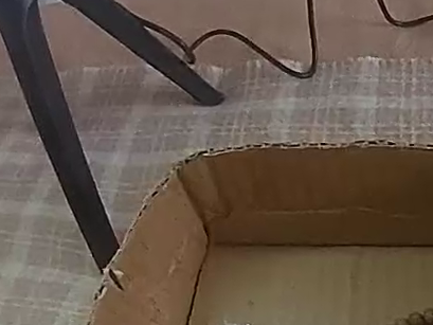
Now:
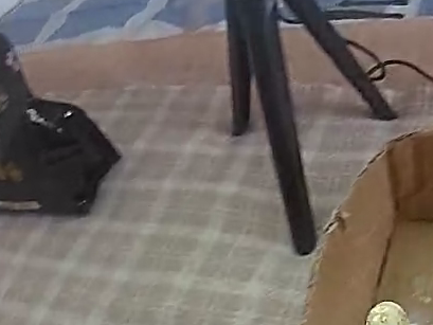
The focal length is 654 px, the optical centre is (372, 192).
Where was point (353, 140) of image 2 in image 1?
[169, 136]
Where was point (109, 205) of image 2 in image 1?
out of view
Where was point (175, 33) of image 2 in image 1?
hidden
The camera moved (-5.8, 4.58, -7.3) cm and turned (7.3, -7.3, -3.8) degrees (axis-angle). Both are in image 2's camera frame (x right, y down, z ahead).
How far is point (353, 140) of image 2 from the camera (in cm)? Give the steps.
Match in image 1: (169, 136)
Lens distortion: too large to triangulate
Depth ≈ 46.2 cm
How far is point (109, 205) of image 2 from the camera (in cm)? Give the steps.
Match in image 1: out of view, so can't triangulate
Depth ≈ 44.8 cm
